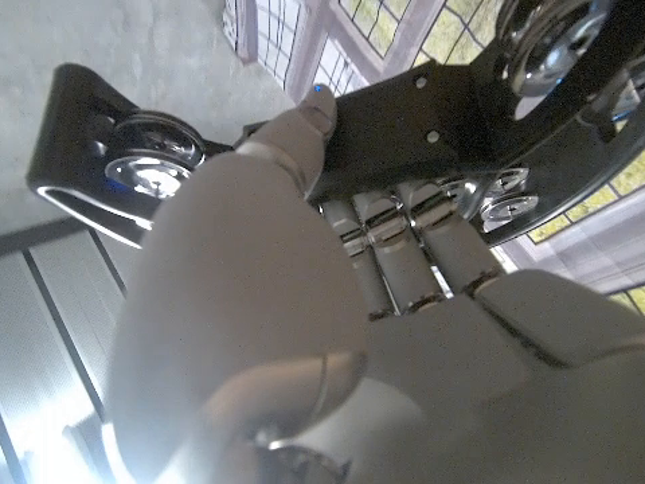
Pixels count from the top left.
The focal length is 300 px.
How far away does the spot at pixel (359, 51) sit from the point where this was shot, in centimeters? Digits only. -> 68.3
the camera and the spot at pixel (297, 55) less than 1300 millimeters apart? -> yep
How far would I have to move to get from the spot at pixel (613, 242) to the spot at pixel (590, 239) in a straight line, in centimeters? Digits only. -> 2.8
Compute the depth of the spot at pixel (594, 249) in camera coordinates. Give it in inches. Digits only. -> 18.1
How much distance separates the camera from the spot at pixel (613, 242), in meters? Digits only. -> 0.438
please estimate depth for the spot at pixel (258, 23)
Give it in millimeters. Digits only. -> 968
